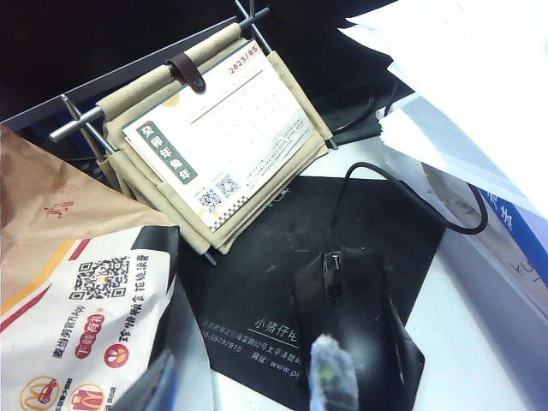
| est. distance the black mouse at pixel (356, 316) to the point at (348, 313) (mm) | 5 |
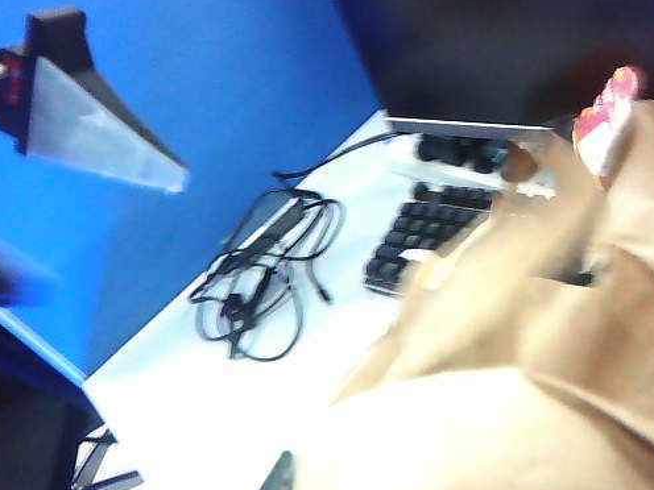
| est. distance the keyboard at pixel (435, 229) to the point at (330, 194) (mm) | 233 |
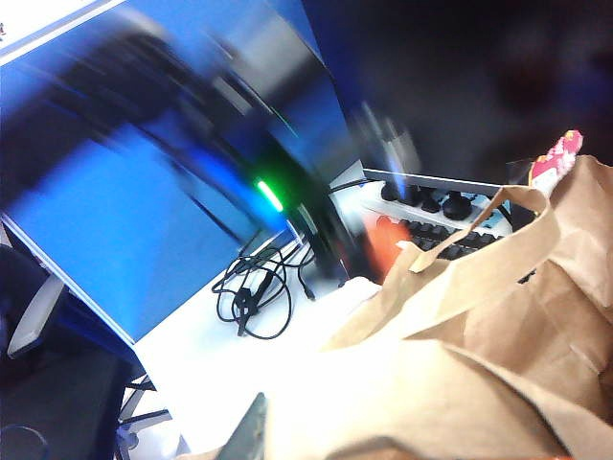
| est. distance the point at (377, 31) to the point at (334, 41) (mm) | 63 |
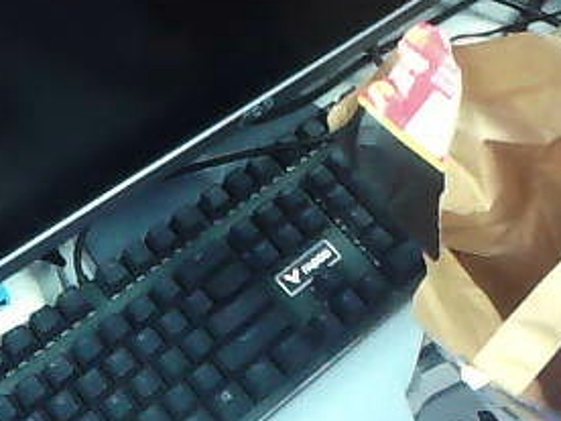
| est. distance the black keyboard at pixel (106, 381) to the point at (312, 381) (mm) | 122 |
